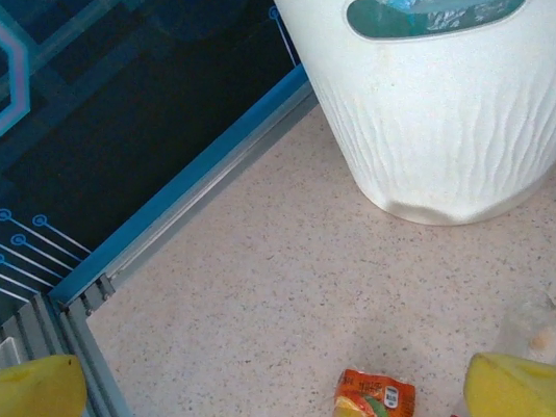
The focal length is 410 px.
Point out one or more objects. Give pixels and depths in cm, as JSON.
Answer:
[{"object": "bin", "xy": [453, 116], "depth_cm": 26.7}]

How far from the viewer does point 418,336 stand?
0.38 m

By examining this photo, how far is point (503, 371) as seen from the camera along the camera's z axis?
8.0 cm

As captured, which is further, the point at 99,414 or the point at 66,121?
the point at 66,121

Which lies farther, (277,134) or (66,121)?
(277,134)

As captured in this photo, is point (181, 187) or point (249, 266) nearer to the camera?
point (249, 266)

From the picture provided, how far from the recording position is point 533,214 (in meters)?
0.40

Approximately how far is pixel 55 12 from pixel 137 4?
8.9cm

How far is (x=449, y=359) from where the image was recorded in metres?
0.36

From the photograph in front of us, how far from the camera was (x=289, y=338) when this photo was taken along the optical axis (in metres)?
0.42

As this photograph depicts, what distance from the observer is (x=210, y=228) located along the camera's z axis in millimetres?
530

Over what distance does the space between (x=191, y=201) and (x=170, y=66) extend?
185mm

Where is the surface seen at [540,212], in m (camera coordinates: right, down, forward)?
(0.254, 0.004, 0.398)

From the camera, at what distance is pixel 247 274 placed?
47.4 cm

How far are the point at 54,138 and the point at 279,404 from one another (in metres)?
0.40

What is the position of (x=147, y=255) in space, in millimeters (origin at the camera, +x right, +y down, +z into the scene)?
(-180, 64, 553)

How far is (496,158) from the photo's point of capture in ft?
1.02

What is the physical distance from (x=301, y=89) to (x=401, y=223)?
28.8cm
